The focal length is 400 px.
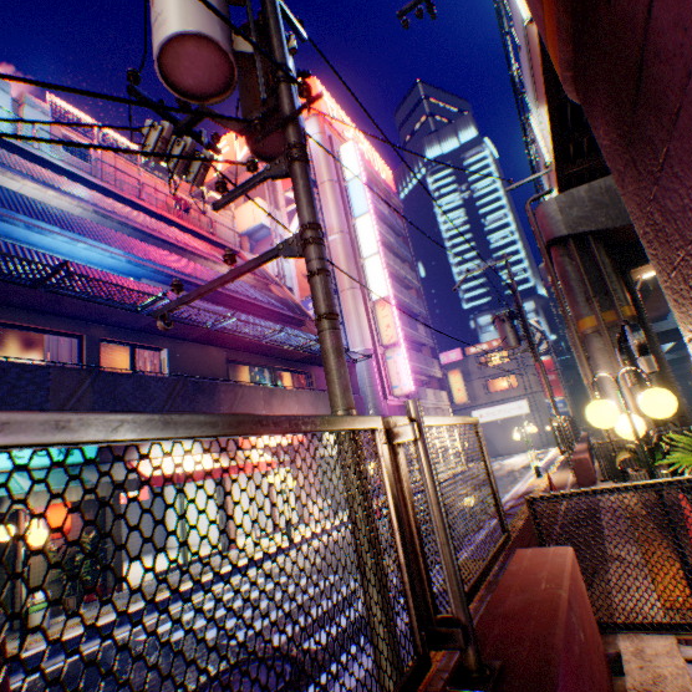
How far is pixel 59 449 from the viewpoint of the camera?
964cm

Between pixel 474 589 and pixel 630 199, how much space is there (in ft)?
9.35

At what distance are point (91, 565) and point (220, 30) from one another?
1143 centimetres

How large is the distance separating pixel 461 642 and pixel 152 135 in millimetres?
5682

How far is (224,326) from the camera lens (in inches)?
538

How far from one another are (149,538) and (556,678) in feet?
6.20

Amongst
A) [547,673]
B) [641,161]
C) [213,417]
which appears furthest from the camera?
[641,161]

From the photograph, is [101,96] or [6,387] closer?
[101,96]

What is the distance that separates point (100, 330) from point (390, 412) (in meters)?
18.4

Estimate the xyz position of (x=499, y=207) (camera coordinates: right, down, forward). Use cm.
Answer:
(2978, -2687, 7686)

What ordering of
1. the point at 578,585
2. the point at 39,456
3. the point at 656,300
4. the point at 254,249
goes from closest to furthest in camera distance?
the point at 578,585 → the point at 39,456 → the point at 656,300 → the point at 254,249

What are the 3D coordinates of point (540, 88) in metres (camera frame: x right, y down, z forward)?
(4.64, -6.12, 9.44)

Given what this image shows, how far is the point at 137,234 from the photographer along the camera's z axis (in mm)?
18125

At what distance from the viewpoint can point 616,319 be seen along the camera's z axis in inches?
479

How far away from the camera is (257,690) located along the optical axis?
459 centimetres

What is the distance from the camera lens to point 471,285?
77.4 meters

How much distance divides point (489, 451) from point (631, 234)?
120 feet

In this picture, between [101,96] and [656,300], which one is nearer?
[101,96]

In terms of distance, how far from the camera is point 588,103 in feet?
9.76

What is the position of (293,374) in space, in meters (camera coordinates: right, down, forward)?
(-2.68, 1.42, 20.24)

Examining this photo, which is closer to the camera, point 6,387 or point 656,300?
point 6,387

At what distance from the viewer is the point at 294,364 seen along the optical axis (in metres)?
19.5

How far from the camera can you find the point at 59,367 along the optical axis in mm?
9240
